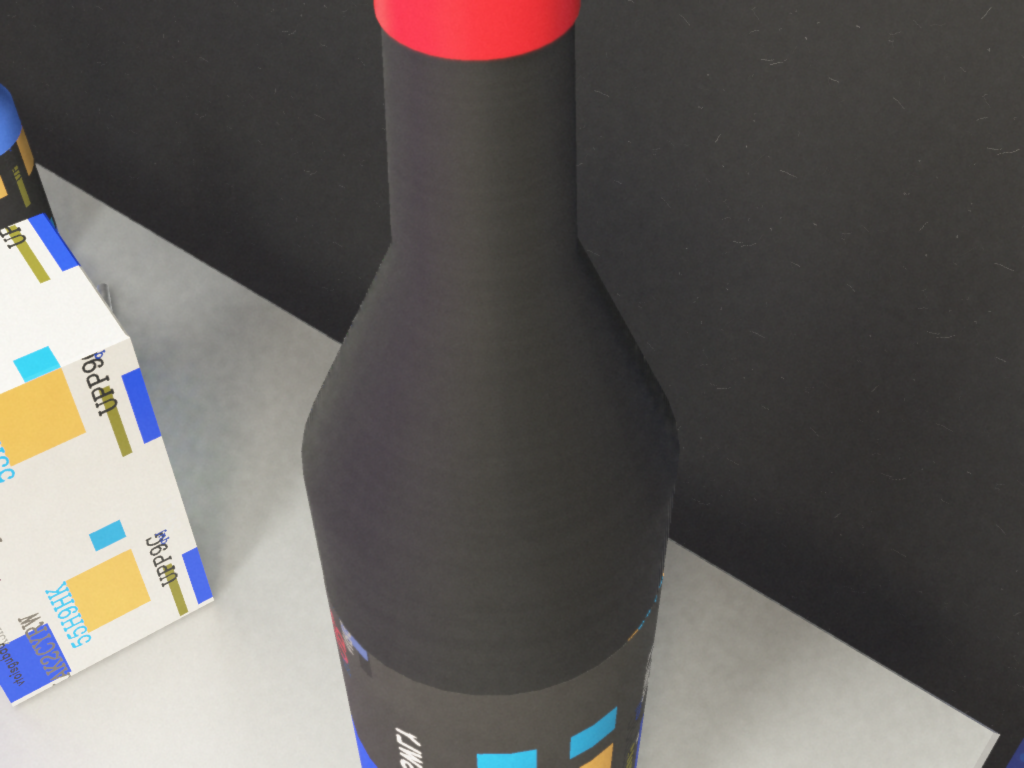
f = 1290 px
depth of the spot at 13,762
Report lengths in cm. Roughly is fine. ~41 cm
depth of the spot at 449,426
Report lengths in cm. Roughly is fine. ~22 cm
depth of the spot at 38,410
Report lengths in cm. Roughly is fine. ~35 cm
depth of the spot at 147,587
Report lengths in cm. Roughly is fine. ~43 cm
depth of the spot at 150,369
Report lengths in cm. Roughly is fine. ~53 cm
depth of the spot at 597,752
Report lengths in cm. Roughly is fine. ~30 cm
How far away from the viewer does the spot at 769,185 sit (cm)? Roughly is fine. ~52 cm
